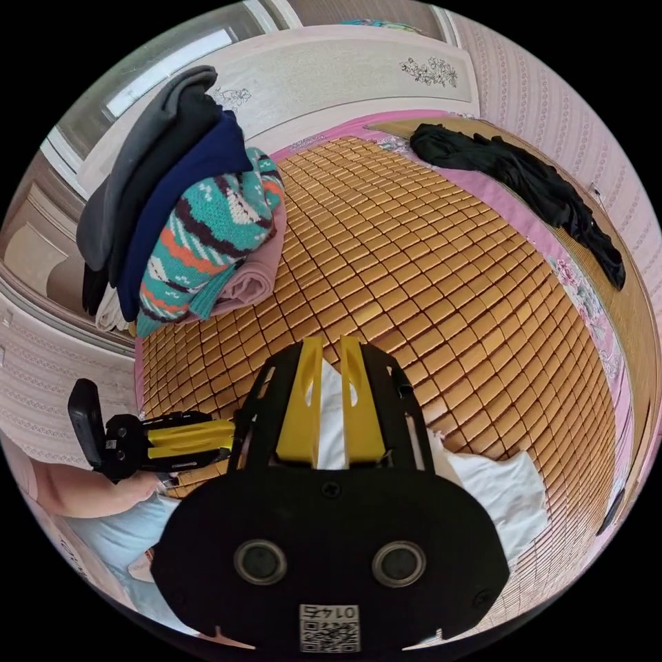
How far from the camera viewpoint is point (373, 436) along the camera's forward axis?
6.2cm

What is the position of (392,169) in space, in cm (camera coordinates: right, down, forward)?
(14.2, -37.2, 32.3)

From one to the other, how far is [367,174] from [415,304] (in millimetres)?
332

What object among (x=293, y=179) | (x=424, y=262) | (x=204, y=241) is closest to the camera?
(x=204, y=241)

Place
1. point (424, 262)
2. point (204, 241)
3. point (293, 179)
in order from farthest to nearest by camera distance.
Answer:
point (293, 179) > point (424, 262) > point (204, 241)

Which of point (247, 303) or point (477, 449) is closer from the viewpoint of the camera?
point (477, 449)

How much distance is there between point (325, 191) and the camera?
34.1cm

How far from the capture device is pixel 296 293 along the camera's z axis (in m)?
0.278

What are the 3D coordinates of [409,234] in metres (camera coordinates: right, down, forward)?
(0.126, -0.157, 0.260)

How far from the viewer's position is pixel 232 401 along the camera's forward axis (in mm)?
255

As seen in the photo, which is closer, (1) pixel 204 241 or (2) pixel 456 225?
(1) pixel 204 241

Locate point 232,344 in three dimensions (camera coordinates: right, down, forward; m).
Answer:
(-0.149, 0.011, 0.281)

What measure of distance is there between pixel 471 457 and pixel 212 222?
0.370 meters

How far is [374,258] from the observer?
26.2cm

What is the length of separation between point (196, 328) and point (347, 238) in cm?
31.2

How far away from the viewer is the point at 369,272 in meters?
0.258

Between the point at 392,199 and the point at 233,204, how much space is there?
28.6 cm

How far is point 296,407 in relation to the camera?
0.074 metres

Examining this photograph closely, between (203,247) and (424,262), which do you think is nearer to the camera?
(203,247)

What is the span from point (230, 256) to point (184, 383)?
0.247m

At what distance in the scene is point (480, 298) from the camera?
20.8 cm

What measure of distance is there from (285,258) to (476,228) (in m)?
0.329

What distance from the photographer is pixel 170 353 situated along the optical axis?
321 mm
